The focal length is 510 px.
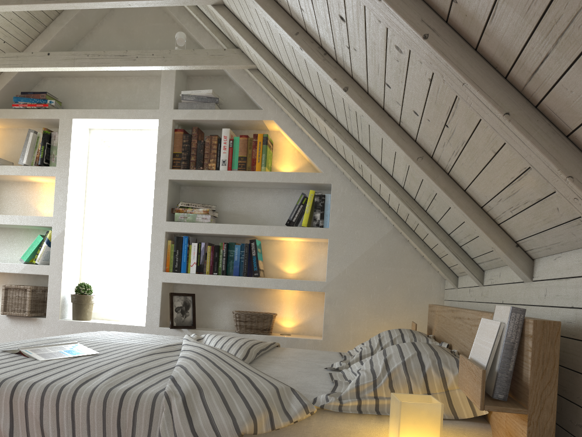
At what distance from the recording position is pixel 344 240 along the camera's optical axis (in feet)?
10.1

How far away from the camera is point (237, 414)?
1.14 meters

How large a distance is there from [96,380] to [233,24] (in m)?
1.51

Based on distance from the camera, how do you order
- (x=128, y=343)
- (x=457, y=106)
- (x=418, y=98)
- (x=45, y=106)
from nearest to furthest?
1. (x=457, y=106)
2. (x=418, y=98)
3. (x=128, y=343)
4. (x=45, y=106)

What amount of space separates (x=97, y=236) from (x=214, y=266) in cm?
100

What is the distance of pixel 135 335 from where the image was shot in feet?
8.39

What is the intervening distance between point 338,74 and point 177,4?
3.57ft

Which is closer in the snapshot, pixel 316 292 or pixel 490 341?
pixel 490 341

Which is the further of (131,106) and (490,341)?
(131,106)

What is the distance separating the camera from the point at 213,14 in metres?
2.65

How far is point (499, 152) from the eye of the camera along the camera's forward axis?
1.00m

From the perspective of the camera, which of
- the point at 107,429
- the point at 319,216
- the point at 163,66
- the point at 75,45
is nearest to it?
the point at 107,429

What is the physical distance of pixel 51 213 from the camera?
3644 millimetres

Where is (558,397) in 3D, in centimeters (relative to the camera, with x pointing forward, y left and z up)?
(104, -56, -37)

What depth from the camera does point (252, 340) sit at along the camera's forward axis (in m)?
2.30

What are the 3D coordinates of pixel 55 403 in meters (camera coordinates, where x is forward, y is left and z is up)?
(1.26, 0.60, -0.47)

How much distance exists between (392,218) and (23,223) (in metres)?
2.44

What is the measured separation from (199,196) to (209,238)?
30cm

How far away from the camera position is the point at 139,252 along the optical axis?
12.0ft

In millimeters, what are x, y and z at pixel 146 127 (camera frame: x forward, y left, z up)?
(3572, 974, 606)

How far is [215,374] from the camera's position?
1.33 m

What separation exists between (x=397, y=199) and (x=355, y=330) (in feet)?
3.99

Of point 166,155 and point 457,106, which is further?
point 166,155
